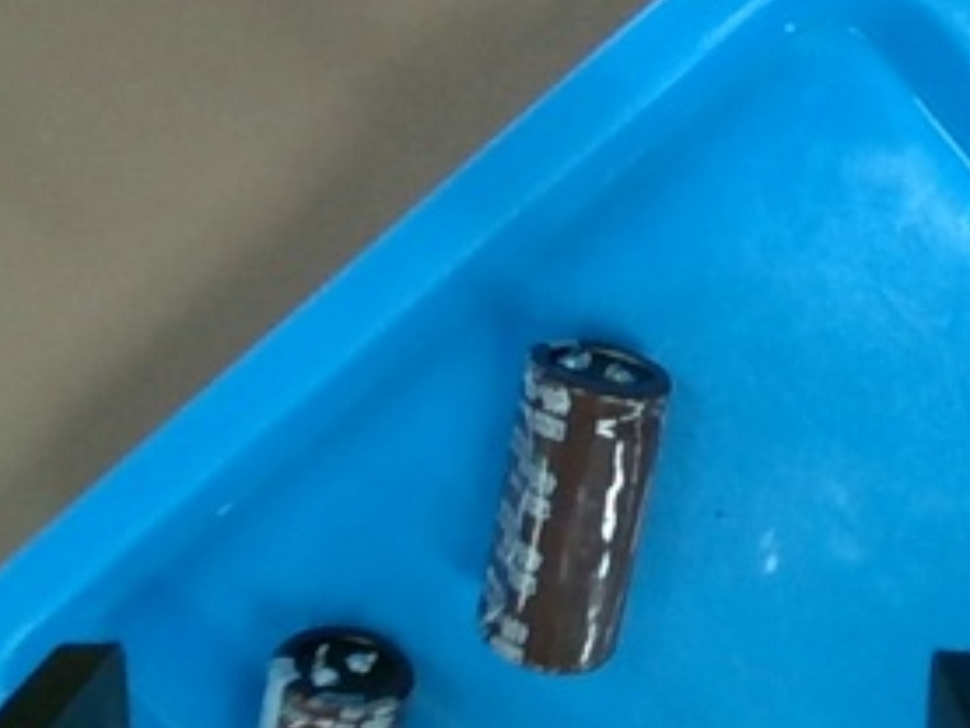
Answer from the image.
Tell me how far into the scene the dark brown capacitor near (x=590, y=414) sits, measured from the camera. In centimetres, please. 25.7
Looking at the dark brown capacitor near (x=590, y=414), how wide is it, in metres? 0.027
